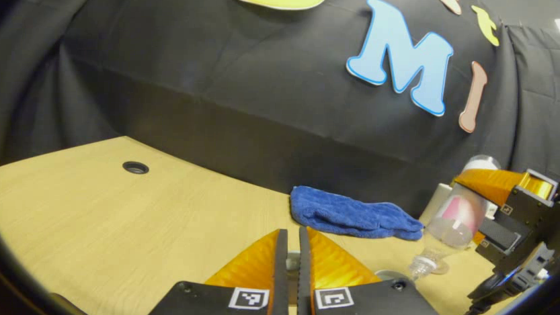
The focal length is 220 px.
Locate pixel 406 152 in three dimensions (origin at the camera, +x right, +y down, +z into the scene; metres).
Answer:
(0.374, -0.011, 0.559)

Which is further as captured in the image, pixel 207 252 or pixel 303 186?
pixel 303 186

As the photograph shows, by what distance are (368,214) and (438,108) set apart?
441 millimetres

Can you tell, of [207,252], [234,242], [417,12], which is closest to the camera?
[207,252]

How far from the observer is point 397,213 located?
0.538 meters

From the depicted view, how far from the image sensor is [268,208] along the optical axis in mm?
436

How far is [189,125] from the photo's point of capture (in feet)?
1.626

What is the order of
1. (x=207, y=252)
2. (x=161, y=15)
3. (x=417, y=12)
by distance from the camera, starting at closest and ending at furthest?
(x=207, y=252) → (x=161, y=15) → (x=417, y=12)

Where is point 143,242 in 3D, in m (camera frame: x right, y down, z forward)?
(-0.160, 0.117, 0.197)

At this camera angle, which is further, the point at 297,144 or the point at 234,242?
the point at 297,144

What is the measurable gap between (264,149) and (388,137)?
1.130 feet

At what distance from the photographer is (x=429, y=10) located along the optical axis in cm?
45.0

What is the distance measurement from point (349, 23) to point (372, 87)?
21.9 cm

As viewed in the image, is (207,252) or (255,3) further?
(255,3)

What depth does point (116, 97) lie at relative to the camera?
452 millimetres

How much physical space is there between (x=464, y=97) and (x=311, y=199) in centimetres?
68.2

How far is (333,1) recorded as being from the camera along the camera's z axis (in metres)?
0.434

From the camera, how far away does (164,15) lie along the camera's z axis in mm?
390

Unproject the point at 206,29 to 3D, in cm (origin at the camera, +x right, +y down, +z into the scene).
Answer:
(-19.2, -35.4, 42.3)

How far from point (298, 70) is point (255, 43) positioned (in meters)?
0.132

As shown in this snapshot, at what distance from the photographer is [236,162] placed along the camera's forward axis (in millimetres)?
530

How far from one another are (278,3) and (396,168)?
0.622 m

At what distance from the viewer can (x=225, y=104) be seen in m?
0.485
